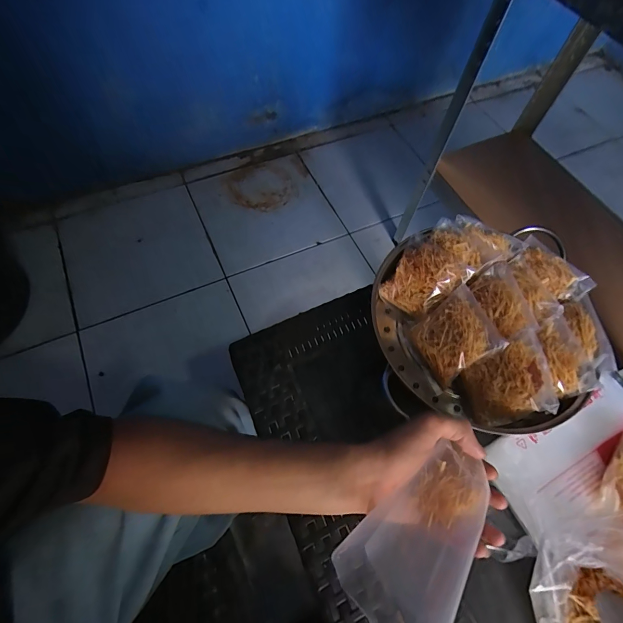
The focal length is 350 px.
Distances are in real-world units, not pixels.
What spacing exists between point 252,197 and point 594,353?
949 mm

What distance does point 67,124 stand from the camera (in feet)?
3.056

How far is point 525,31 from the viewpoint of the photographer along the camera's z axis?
131.0cm

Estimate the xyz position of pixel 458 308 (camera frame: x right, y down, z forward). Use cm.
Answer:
(17.4, -0.3, 41.4)

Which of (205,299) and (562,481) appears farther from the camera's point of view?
(205,299)

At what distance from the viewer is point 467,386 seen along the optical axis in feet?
1.347

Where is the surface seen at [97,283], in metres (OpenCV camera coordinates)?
(-0.619, -0.082, 1.014)

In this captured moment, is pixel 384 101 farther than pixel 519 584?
Yes

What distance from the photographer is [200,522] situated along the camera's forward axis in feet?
1.468

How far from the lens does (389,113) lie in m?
1.340

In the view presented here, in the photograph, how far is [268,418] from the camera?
0.406 m

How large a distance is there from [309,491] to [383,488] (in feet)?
0.194

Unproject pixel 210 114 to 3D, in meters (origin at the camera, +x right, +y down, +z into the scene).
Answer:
(-0.279, -0.543, 0.964)

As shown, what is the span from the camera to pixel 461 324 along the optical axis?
405 millimetres

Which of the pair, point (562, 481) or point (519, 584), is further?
point (562, 481)

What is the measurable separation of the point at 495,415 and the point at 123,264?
3.381 feet

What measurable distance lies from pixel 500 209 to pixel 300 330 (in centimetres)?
66.0

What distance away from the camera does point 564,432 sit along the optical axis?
1.316 ft

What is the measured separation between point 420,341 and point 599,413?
21.8cm

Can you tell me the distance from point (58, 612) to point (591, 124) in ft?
7.017

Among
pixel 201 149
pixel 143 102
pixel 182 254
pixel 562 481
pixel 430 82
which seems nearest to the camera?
pixel 562 481

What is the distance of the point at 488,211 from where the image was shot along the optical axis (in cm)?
82.8

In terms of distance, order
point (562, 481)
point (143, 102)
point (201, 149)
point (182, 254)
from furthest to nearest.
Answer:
point (201, 149) → point (182, 254) → point (143, 102) → point (562, 481)
